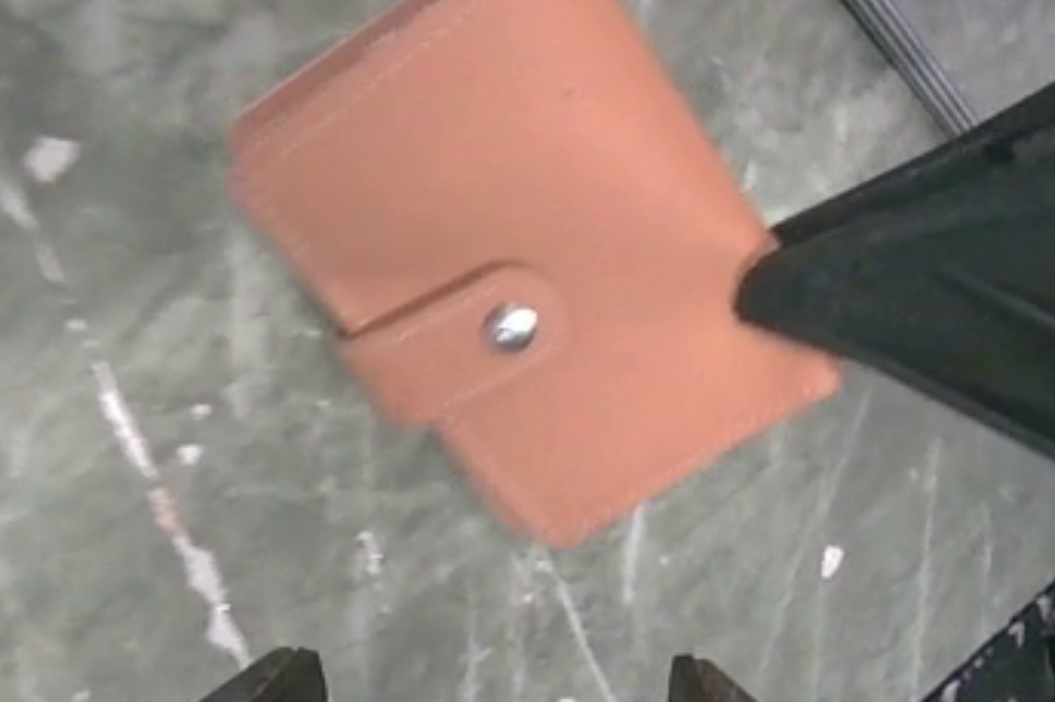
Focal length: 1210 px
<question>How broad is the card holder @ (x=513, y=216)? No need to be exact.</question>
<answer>The width of the card holder @ (x=513, y=216) is 3 inches.</answer>
